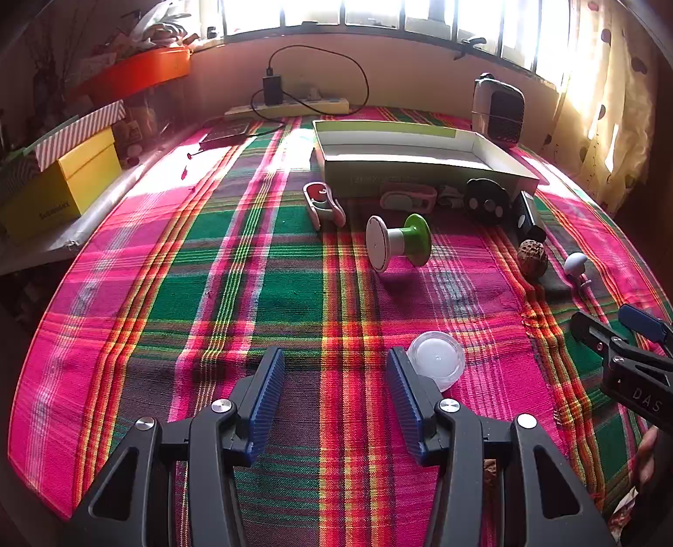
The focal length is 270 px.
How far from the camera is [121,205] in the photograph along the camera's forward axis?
0.25 m

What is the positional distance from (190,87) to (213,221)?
55.1 cm

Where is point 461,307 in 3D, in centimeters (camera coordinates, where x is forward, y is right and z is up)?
(14.8, 7.4, -2.0)

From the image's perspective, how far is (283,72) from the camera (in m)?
0.49

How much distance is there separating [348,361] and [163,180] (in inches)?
12.77

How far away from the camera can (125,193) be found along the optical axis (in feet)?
0.95

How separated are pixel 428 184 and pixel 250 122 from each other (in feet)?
1.19

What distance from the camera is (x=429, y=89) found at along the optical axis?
533 millimetres

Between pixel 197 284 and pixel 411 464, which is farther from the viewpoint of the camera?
pixel 197 284

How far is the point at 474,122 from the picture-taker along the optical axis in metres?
0.39

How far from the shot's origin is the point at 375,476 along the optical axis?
0.281 feet

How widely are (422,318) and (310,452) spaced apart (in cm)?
9.1

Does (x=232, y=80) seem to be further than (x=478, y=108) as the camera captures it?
Yes

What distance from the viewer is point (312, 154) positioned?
0.993ft

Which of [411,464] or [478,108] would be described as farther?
[478,108]

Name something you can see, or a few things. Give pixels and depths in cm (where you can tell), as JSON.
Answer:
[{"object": "white mushroom knob", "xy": [575, 265]}, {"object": "pink clip", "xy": [407, 200], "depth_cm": 20.6}, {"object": "charger", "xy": [272, 90], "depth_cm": 44.8}, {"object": "walnut", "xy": [532, 256], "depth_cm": 15.5}, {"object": "white cap", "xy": [436, 361], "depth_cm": 10.6}]

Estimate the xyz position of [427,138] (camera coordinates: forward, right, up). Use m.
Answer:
(0.328, 0.126, 0.190)

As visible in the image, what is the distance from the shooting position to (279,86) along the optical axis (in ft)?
1.46
